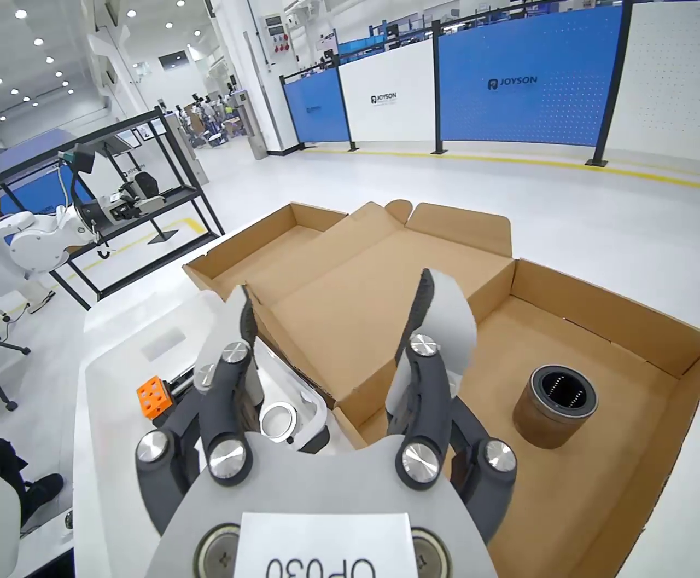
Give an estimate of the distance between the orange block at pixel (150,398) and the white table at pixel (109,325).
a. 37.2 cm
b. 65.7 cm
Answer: a
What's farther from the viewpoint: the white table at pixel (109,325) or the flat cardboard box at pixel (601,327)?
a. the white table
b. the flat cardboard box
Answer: a
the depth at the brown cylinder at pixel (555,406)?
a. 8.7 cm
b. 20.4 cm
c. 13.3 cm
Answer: b
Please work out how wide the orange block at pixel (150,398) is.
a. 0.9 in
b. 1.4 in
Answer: b
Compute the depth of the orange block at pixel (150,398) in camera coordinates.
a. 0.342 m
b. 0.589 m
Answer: a
